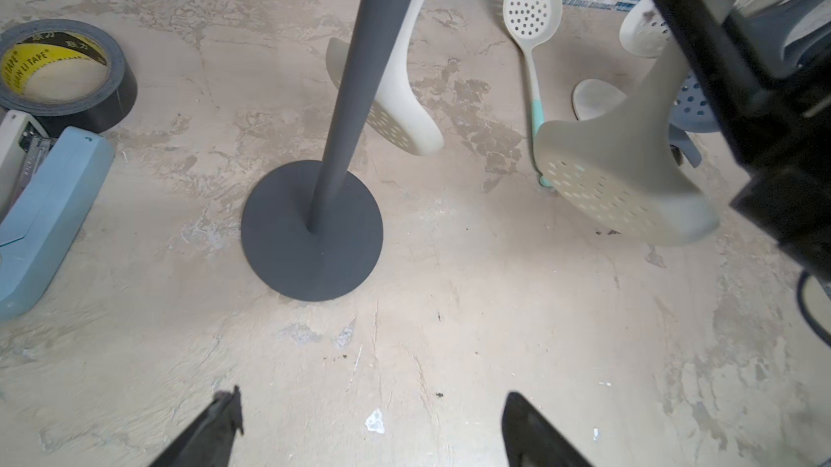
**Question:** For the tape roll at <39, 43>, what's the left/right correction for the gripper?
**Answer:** 30.1 centimeters to the left.

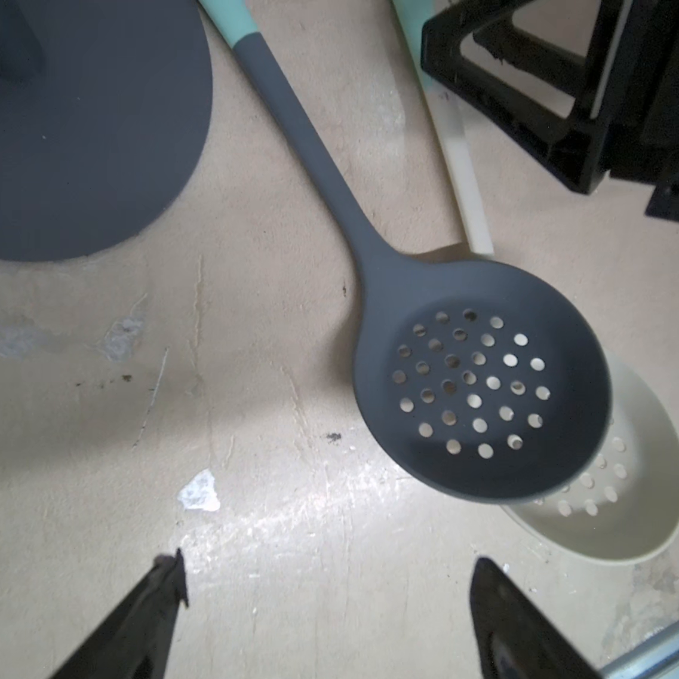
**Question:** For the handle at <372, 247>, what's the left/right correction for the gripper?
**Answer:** 2.0 centimeters to the right.

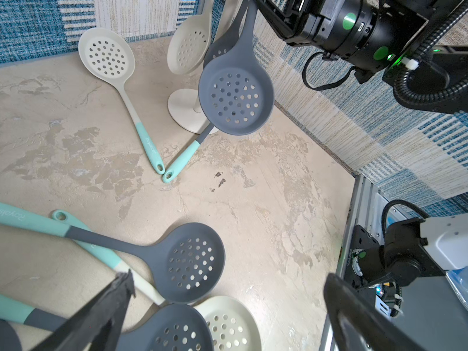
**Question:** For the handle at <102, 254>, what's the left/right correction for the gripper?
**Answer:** 16.7 centimeters to the left.

